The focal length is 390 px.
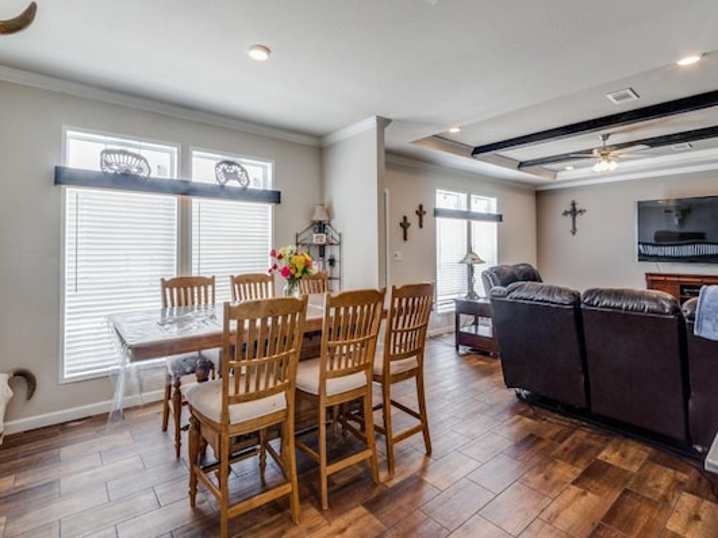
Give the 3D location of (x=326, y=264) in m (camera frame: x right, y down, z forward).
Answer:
(-0.39, -0.06, 4.49)

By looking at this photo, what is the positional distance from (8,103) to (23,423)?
2383 millimetres

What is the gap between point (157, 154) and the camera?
3.44 meters

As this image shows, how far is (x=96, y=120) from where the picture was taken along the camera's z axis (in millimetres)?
3057

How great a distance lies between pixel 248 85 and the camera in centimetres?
305

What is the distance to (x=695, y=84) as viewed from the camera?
132 inches

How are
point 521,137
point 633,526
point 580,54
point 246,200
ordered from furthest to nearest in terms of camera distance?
point 521,137, point 246,200, point 580,54, point 633,526

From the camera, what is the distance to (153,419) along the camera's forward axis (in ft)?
10.0

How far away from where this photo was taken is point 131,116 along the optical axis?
10.6 ft

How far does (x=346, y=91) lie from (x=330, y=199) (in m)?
1.42

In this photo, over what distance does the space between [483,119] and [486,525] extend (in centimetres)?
358

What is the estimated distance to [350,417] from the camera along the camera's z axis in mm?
2673

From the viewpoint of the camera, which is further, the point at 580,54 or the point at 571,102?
the point at 571,102

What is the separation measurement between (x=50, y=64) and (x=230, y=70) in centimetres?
127

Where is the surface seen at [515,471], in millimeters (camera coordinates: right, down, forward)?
(938, 1212, 2423)

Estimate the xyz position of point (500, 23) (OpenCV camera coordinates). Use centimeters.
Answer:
(85, -148, 229)

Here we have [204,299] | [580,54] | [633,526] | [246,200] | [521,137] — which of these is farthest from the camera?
[521,137]

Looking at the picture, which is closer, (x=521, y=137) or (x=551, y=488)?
(x=551, y=488)

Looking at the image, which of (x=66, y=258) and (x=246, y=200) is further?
(x=246, y=200)

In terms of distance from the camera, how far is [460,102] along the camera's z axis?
11.5ft

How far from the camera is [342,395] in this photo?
2.20 meters

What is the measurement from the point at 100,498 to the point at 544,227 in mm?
8093

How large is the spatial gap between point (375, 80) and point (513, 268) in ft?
12.9
